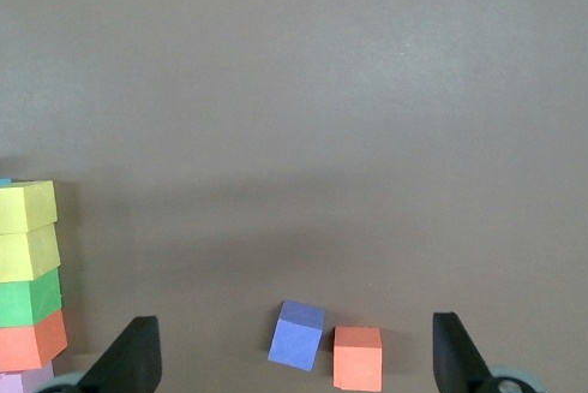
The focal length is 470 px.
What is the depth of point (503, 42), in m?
0.610
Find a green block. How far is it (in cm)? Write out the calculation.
Position in the image: (19, 304)
Edge pixels: (20, 281), (30, 324)
Apparent size = sqrt((30 - 20)^2 + (324 - 281)^2) = 44 px
Real size: about 5.8 cm
Depth = focal length * real size / apparent size = 470 * 5.8 / 44 = 62.0 cm
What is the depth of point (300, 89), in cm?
62.4
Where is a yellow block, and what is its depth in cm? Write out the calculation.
Position in the image: (17, 208)
Edge pixels: (15, 183), (21, 232)
Apparent size = sqrt((21 - 15)^2 + (232 - 183)^2) = 49 px
Real size: about 6.3 cm
Depth = focal length * real size / apparent size = 470 * 6.3 / 49 = 60.4 cm
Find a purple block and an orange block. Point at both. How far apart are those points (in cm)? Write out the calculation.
Purple block: at (303, 322), depth: about 60.4 cm
Orange block: at (358, 344), depth: about 60.8 cm
Offset across the image: about 7.8 cm
Depth offset = 60.8 - 60.4 = 0.4 cm
Total distance = sqrt(offset across the image^2 + depth offset^2) = sqrt(7.8^2 + 0.4^2) = 7.8 cm
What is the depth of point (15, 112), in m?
0.639
